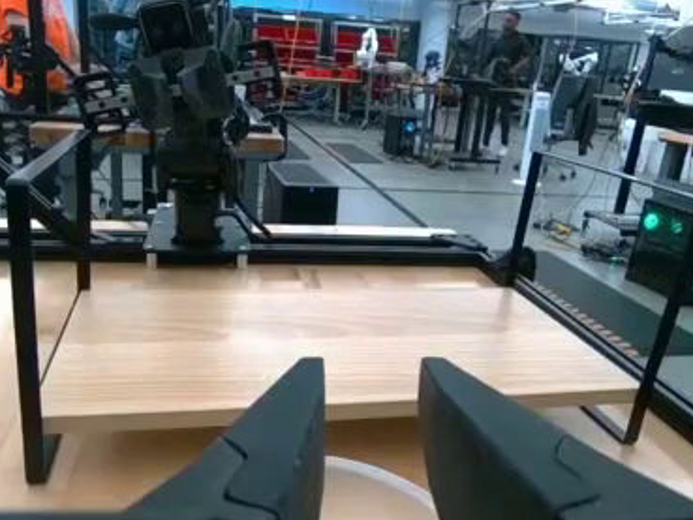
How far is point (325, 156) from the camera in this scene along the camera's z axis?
4.472m

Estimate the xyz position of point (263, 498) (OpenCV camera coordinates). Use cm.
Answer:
(-0.8, 2.4, 5.9)

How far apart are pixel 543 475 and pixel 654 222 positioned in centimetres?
401.7

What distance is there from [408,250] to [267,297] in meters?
0.321

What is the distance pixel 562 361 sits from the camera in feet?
1.519

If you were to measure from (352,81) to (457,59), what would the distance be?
2.642 feet

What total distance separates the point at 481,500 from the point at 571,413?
0.442 meters

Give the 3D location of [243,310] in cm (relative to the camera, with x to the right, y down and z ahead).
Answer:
(-8.5, 4.2, 50.1)

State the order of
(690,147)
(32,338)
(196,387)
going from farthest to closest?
(690,147)
(196,387)
(32,338)

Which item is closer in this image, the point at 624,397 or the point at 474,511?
the point at 474,511

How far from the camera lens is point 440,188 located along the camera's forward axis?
4.323 meters

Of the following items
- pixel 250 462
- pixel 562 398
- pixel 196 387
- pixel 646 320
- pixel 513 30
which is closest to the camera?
pixel 250 462

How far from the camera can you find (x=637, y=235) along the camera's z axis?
149.92 inches

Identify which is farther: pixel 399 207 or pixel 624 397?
pixel 399 207

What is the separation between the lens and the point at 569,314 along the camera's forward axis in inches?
24.82

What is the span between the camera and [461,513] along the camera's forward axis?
89 millimetres

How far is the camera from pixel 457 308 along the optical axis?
0.548 meters

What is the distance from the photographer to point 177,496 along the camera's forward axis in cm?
6.0

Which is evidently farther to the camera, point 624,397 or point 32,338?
point 624,397

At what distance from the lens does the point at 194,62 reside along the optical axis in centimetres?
54.9

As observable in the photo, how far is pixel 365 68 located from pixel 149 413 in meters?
4.690

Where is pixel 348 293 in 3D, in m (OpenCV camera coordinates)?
(0.001, 0.031, 0.560)

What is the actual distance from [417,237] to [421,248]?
4.6 centimetres
